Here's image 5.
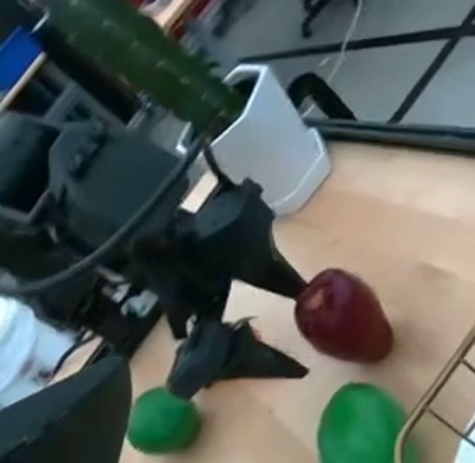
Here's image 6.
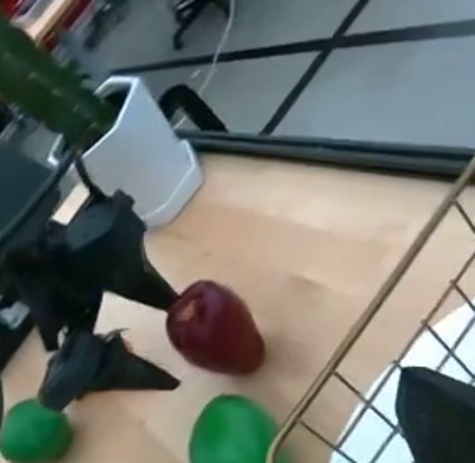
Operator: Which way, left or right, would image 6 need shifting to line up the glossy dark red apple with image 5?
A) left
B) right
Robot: B)
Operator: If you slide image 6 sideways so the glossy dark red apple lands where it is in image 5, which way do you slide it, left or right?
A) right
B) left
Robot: A)
